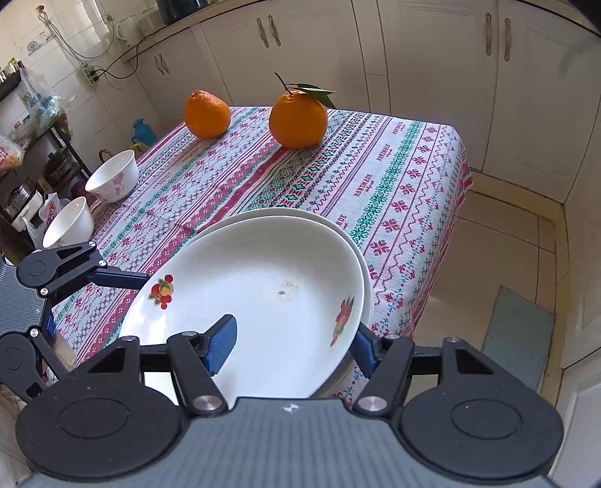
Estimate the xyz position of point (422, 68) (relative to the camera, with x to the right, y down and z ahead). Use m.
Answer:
(0.431, -0.618, 0.687)

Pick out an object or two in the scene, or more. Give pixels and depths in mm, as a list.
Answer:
- patterned tablecloth [394,169]: 303 mm
- mat [518,334]: 599 mm

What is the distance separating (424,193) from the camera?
0.27 metres

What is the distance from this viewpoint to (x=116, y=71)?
1.29m

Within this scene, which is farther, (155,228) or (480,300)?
(480,300)

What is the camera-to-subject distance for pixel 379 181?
0.30 meters

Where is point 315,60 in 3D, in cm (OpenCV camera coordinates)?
(9.5, -75.8, 87.9)

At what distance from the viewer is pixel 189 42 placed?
1.05 metres

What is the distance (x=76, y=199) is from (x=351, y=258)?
1.599 ft

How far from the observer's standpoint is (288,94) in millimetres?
320

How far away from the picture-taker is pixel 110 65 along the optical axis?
1237 mm

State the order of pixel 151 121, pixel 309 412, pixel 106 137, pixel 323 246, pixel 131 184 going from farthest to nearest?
pixel 151 121 > pixel 106 137 > pixel 131 184 > pixel 323 246 > pixel 309 412

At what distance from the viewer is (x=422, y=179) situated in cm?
28.1

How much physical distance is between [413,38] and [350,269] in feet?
2.97

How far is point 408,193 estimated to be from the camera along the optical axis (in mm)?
274

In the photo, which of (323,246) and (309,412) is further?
(323,246)

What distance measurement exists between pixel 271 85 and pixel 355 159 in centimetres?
101.3

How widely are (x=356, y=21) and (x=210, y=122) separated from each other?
27.50 inches
